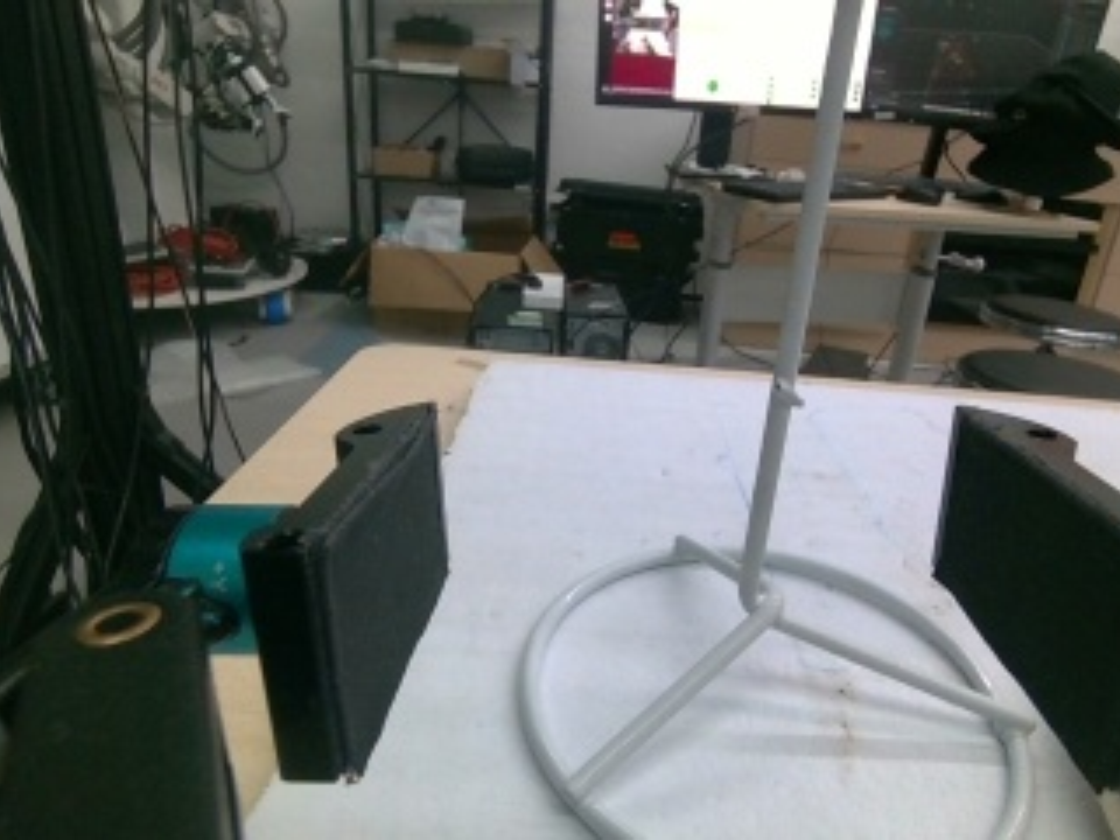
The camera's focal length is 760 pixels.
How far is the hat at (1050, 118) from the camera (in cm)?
152.0
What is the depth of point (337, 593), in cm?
7.0
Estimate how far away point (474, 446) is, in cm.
35.8
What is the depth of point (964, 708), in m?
0.215
